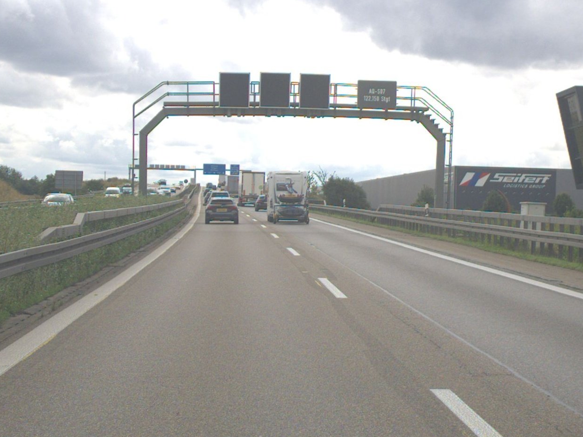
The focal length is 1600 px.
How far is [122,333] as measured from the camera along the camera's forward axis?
18.3m

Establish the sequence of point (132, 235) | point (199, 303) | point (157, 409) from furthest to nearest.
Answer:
1. point (132, 235)
2. point (199, 303)
3. point (157, 409)

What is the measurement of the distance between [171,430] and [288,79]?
206ft

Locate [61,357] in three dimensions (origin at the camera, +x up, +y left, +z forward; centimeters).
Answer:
(-134, 223, 1554)

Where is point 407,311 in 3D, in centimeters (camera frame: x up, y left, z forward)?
(-127, -158, 2194)

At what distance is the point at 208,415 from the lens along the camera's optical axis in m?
11.5

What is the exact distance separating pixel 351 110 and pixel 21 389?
2416 inches

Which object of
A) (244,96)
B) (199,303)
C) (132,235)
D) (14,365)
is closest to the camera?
(14,365)

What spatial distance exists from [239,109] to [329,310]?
51.3 metres

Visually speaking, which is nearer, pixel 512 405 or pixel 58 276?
pixel 512 405

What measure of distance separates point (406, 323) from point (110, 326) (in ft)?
12.0

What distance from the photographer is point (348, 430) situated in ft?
35.5

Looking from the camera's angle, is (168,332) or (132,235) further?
(132,235)

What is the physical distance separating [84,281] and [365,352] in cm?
1204

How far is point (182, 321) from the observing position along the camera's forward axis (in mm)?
19945

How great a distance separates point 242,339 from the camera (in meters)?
17.5

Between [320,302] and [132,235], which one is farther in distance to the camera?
[132,235]

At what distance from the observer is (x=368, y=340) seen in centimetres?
1756

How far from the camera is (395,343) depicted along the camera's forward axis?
17.3 m

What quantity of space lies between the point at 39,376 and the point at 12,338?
3.65 meters

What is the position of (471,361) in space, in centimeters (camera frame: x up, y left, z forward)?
(-137, -173, 1540)

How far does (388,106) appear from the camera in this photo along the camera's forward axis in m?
73.4

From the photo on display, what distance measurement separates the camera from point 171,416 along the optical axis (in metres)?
11.4
